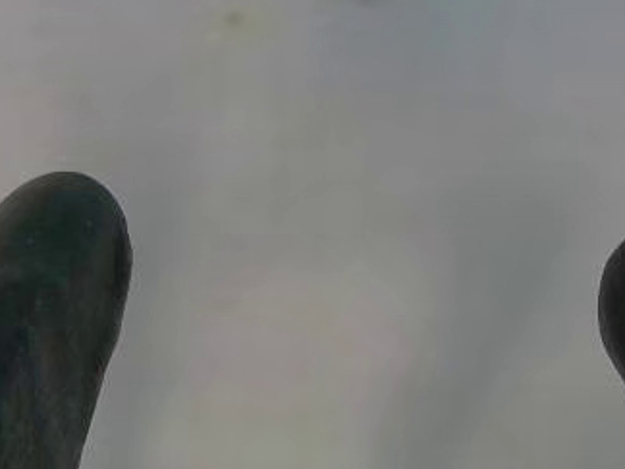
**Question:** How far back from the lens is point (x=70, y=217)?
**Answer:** 3.6 in

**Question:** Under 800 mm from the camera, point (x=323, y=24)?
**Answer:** Yes

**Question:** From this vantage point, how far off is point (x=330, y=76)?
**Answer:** 19.9 in

